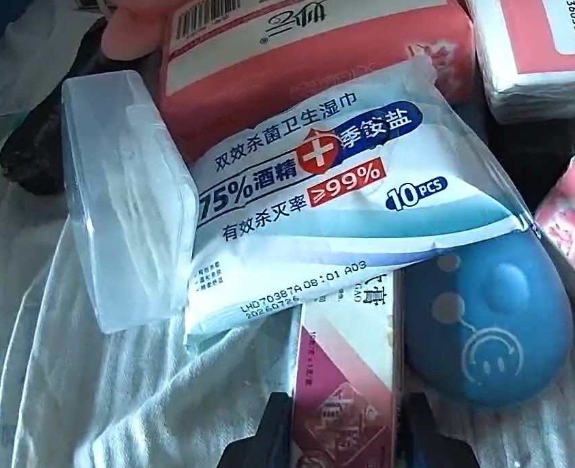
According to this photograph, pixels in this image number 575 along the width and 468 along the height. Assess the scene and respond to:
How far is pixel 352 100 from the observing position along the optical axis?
0.121m

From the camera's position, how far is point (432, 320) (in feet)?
0.383

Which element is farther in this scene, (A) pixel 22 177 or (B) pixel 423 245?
(A) pixel 22 177

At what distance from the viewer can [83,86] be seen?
138 mm

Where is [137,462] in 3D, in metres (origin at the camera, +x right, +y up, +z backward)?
(-0.051, -0.071, -0.115)

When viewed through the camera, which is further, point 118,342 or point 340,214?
point 118,342

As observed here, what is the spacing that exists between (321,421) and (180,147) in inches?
4.31

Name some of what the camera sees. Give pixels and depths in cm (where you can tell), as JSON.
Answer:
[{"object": "clear plastic box", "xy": [122, 199]}, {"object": "blue oval case", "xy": [487, 329], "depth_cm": 11.0}]

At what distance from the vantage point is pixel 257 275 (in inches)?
4.73

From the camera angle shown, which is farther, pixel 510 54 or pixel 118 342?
pixel 118 342

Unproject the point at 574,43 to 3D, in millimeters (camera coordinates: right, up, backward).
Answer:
(78, 59, -91)

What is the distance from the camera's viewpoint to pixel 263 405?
12.2cm

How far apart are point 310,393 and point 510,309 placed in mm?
63

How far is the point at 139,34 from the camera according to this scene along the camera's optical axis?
0.179 metres

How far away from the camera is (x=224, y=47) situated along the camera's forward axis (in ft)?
0.468

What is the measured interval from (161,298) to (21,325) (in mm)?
73

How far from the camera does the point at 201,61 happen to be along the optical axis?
0.474 feet

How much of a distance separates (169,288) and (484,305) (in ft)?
0.320
